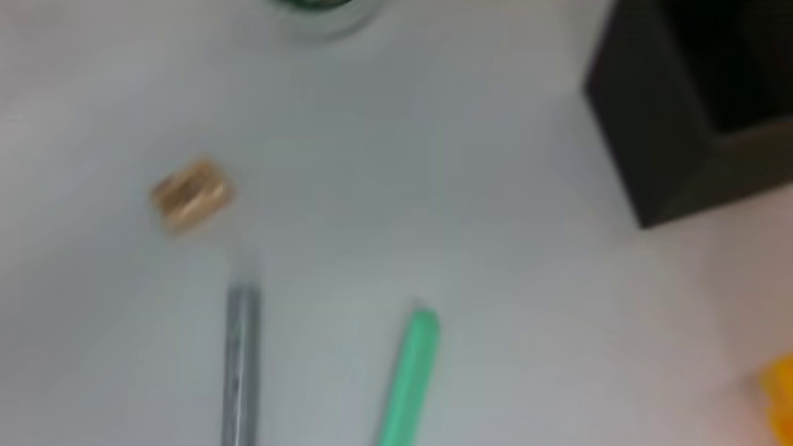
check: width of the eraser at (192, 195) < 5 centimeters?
yes

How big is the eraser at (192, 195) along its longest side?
Estimated 0.034 meters.

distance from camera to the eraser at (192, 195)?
0.399 meters, roughly.

